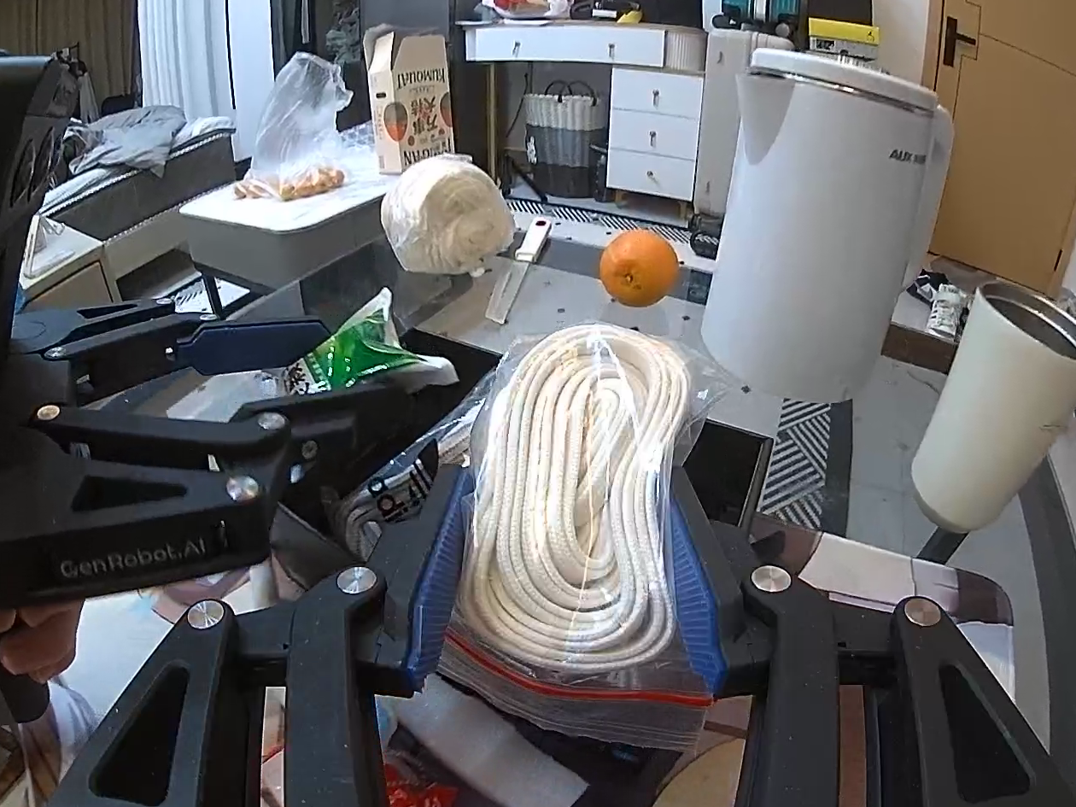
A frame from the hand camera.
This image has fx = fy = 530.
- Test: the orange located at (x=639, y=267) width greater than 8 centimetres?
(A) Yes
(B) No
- (B) No
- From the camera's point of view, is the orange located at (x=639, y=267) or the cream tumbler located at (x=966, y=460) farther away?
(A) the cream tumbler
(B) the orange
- (B) the orange
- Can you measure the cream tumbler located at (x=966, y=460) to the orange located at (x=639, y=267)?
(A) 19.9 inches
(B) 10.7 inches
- (B) 10.7 inches
